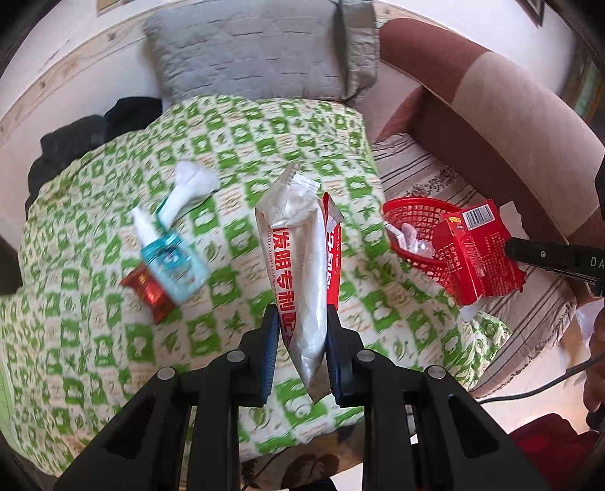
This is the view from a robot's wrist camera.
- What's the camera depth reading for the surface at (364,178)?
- 35.3 cm
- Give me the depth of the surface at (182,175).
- 24.0 cm
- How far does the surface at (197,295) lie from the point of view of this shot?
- 24.4 cm
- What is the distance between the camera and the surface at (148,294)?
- 21.1 cm
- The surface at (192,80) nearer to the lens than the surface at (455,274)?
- nope
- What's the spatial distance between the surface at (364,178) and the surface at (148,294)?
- 34.5 cm
